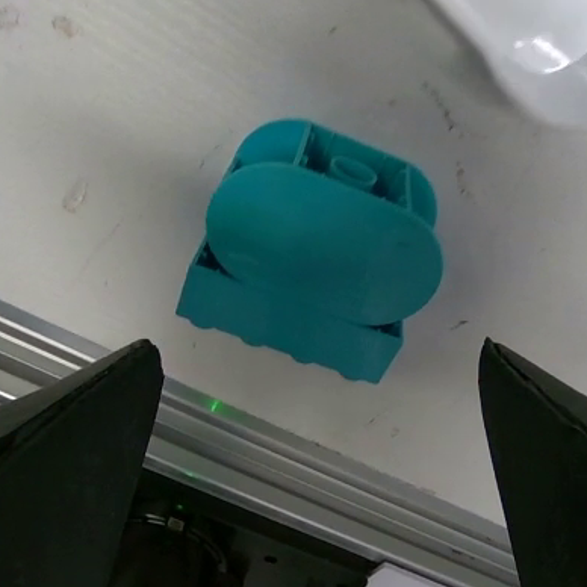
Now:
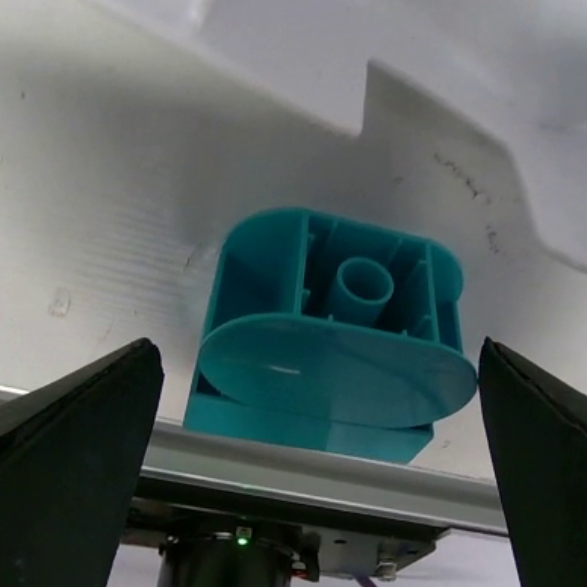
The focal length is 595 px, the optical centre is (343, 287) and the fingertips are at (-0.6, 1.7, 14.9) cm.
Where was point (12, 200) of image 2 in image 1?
[72, 74]
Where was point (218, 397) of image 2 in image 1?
[215, 270]
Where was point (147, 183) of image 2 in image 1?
[190, 75]
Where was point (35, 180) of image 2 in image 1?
[98, 57]
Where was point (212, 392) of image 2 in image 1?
[211, 264]
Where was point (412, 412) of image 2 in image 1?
[385, 302]
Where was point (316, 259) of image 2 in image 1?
[314, 161]
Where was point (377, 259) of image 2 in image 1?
[365, 164]
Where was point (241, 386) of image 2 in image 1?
[237, 258]
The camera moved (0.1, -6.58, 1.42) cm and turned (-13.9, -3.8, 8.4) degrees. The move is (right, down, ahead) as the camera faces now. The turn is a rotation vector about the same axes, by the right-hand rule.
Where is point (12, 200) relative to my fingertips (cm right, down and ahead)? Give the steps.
Match in image 1: (72, 74)
Lens distortion: small
Corrected for the turn = (72, 74) rotated by (13.9, 3.8, -8.4) degrees = (49, -52)
Disparity in y = -52 − 200 = -252 px
Pixels from centre = -52 − 287 = -339 px
Depth = (focal length × move down − pixels from centre × move ahead) / disparity = (595 × (-6.58) − (-339) × 1.42) / (-252) = (-3915.1 − (-481.38)) / (-252) = -3433.72 / (-252) = 13.6 cm
Right of the camera = (x − centre x) × depth / focal length = (12 − 343) × 13.6 / 595 = -7.6 cm
Down from the camera = (y − centre y) × depth / focal length = (200 − 287) × 13.6 / 595 = -2.0 cm
From the fingertips = (right, down, depth) − fingertips = (-7.6, -2.0, 13.6) − (-0.6, 1.7, 14.9) = (-7.0, -3.7, -1.3) cm
Between the fingers? no
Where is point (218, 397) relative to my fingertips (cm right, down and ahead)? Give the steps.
Match in image 1: (215, 270)
Lens distortion: small
Corrected for the turn = (215, 270) rotated by (13.9, 3.8, -8.4) degrees = (240, 140)
Disparity in y = 140 − 397 = -257 px
Pixels from centre = 140 − 287 = -147 px
Depth = (focal length × move down − pixels from centre × move ahead) / disparity = (595 × (-6.58) − (-147) × 1.42) / (-257) = (-3915.1 − (-208.74)) / (-257) = -3706.36 / (-257) = 14.4 cm
Right of the camera = (x − centre x) × depth / focal length = (218 − 343) × 14.4 / 595 = -3.0 cm
Down from the camera = (y − centre y) × depth / focal length = (397 − 287) × 14.4 / 595 = 2.7 cm
From the fingertips = (right, down, depth) − fingertips = (-3.0, 2.7, 14.4) − (-0.6, 1.7, 14.9) = (-2.4, 1.0, -0.5) cm
Between the fingers? maybe
